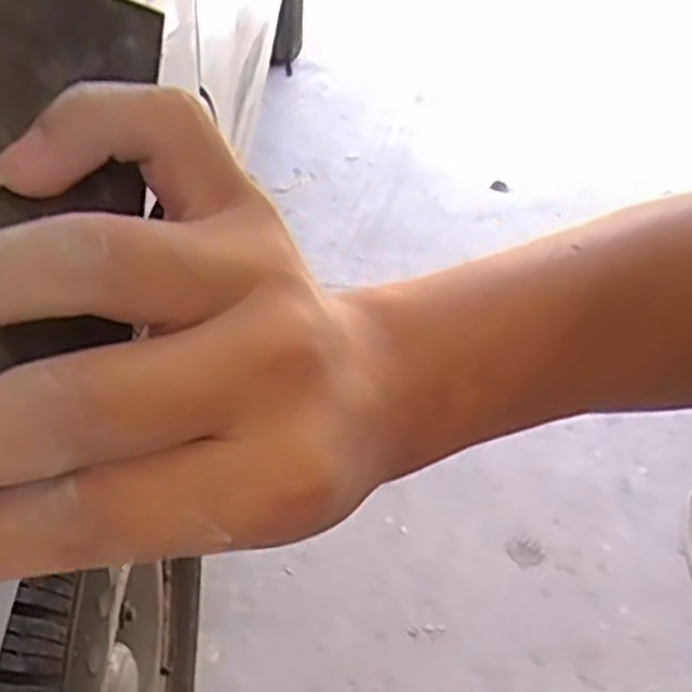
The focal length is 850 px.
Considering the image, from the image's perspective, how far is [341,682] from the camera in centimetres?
99.7

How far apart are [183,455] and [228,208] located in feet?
0.190

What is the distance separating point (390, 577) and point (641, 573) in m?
0.380

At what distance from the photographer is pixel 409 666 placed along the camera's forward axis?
1032 millimetres

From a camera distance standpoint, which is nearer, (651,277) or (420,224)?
(651,277)

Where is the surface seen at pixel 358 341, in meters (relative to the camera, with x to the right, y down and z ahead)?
(0.003, -0.001, 0.224)

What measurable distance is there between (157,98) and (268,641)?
3.109 feet

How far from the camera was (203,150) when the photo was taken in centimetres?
18.4

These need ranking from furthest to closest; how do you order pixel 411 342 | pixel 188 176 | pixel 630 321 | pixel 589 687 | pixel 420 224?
pixel 420 224, pixel 589 687, pixel 630 321, pixel 411 342, pixel 188 176

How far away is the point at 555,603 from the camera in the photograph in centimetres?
112.0

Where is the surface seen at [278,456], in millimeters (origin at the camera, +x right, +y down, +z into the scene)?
(-13, 22, 164)

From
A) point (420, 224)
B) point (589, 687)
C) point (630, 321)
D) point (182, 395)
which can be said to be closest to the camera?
point (182, 395)

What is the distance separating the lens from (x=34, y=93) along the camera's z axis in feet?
0.591

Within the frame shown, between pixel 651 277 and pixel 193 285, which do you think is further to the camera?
pixel 651 277

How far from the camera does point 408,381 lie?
241 millimetres

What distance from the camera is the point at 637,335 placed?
32.7 centimetres

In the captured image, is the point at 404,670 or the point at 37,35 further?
the point at 404,670

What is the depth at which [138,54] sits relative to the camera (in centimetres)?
19.6

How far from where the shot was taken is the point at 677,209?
1.068 feet

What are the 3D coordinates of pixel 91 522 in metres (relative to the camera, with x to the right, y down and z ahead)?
(-0.048, 0.034, 0.156)

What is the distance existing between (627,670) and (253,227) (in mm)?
1013

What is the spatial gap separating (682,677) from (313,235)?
116.8cm
